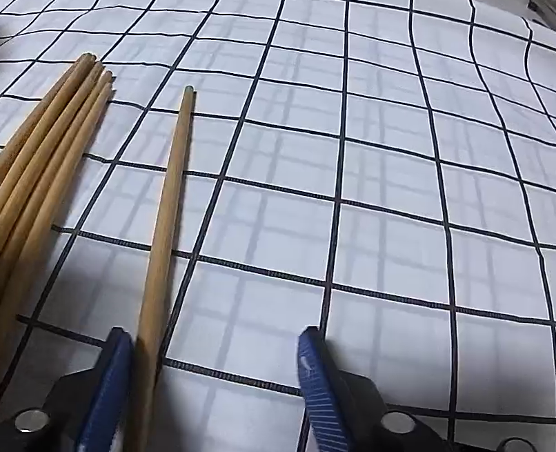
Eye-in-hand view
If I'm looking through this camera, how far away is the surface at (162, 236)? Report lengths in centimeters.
around 14.7 centimeters

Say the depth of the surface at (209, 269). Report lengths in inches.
around 5.7 inches

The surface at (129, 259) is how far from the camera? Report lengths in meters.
around 0.143 meters

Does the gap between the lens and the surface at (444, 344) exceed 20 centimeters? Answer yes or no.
no

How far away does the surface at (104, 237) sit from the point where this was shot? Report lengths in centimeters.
around 14.8 centimeters

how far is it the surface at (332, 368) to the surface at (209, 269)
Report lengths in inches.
around 2.3 inches

